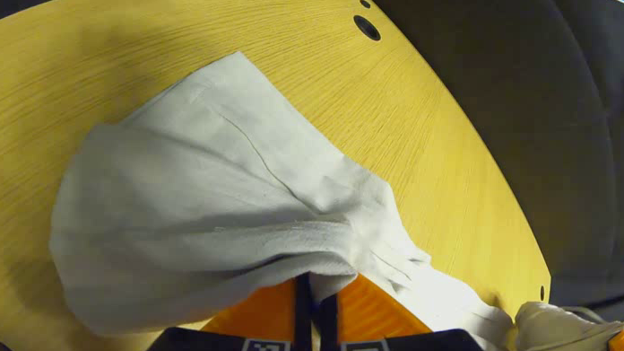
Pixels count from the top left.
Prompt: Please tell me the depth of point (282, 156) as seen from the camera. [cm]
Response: Somewhere near 18.3 centimetres.

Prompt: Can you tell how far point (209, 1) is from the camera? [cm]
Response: Approximately 19.7 centimetres.

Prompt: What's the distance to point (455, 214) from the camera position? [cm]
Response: Around 33.0 centimetres.

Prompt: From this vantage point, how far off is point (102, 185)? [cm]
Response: Looks like 10.7 centimetres.

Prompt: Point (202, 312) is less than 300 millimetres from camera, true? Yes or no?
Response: yes

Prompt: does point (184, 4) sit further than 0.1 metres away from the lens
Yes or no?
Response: yes

